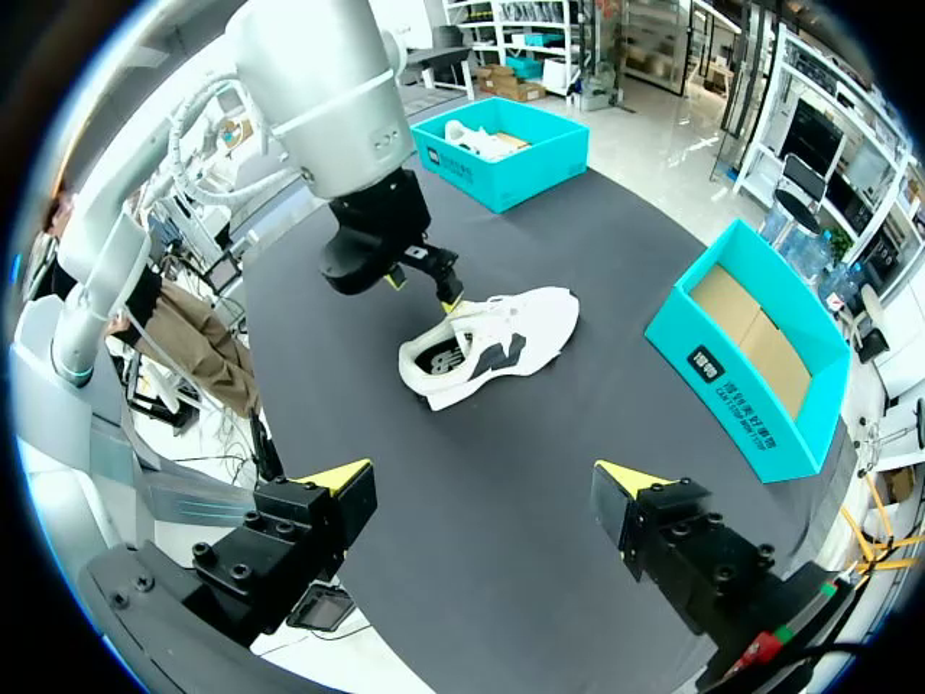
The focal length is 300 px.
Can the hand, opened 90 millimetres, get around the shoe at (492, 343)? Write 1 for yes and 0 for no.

0

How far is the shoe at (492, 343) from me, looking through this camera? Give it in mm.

406 millimetres

